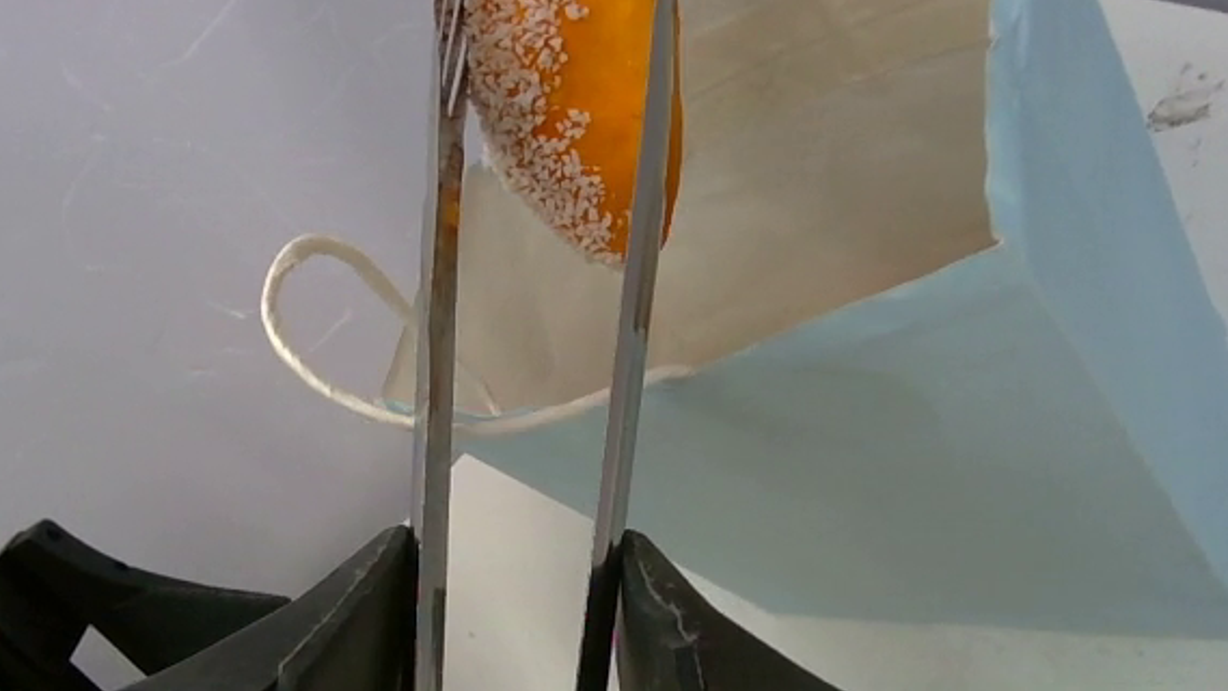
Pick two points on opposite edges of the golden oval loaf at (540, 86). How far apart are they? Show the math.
Actual size ≈ 3.0 cm
Edges: (471, 82), (643, 93)
Apparent size = √((643 − 471)² + (93 − 82)²) = 172 px
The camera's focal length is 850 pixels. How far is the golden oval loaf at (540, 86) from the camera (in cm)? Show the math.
Depth = focal length × actual size / apparent size = 850 × 3.0 / 172 = 14.8 cm
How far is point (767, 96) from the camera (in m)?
0.280
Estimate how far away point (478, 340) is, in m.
0.323
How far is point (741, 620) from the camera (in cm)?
47.4
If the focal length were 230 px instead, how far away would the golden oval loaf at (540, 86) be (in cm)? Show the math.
Depth = focal length × actual size / apparent size = 230 × 3.0 / 172 = 4.0 cm
